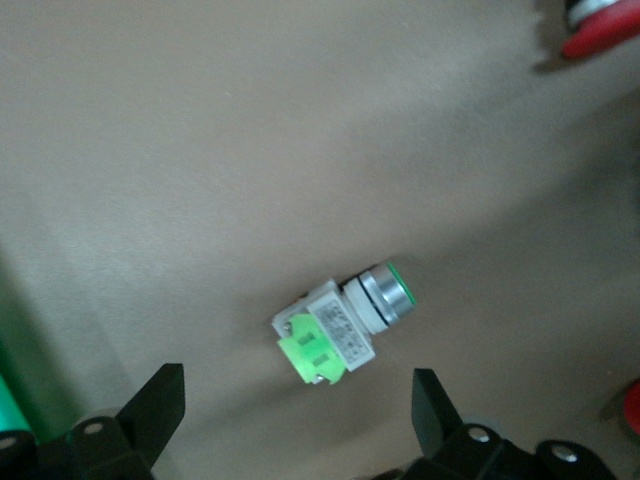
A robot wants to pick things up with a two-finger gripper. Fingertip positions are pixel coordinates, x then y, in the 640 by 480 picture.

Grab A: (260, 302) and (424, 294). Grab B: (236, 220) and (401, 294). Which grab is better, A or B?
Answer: A

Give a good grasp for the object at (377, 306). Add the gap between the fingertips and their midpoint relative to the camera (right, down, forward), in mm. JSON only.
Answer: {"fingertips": [[314, 263], [377, 359]], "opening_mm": 59, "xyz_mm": [12, 34, 194]}

